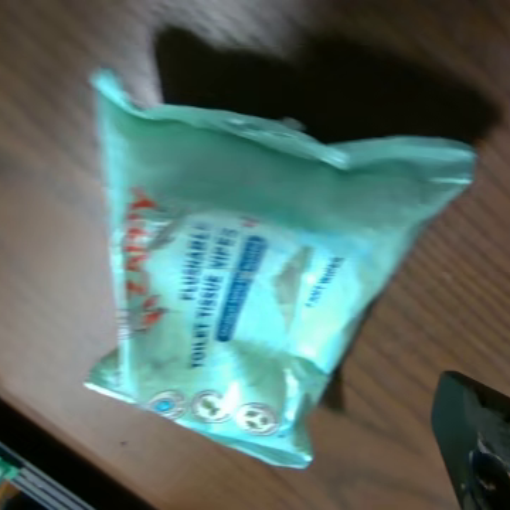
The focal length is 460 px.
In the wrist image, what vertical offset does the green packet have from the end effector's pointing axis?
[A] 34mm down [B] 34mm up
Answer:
B
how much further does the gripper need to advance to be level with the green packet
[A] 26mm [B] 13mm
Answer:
A
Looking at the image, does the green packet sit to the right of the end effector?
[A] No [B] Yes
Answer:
B
